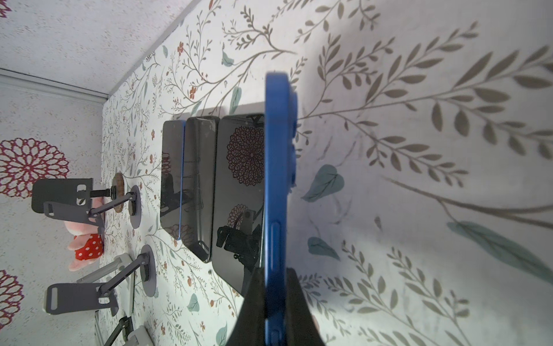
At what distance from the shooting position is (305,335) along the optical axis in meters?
0.058

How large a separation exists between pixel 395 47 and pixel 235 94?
0.445ft

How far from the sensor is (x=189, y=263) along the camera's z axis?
0.249 m

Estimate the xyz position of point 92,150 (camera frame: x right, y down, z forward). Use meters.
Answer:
(-0.667, -0.075, 0.694)

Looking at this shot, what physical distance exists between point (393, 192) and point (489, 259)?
41 millimetres

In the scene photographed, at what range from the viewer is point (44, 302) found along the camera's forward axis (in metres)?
0.260

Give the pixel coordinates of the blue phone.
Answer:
[277,168]

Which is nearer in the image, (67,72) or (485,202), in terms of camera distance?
(485,202)

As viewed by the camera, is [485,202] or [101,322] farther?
[101,322]

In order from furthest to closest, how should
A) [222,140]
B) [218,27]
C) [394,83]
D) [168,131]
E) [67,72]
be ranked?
[67,72] > [168,131] > [218,27] > [222,140] > [394,83]

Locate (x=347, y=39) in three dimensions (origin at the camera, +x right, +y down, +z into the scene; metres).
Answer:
(0.043, -0.077, 0.117)

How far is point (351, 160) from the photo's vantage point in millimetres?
116

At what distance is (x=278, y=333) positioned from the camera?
0.075 m

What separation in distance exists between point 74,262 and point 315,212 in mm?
785

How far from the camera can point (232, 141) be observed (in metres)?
0.176

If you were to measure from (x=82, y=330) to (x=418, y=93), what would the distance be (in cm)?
113.1

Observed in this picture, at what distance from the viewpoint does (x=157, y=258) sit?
1.053ft

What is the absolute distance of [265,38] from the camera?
16.2cm
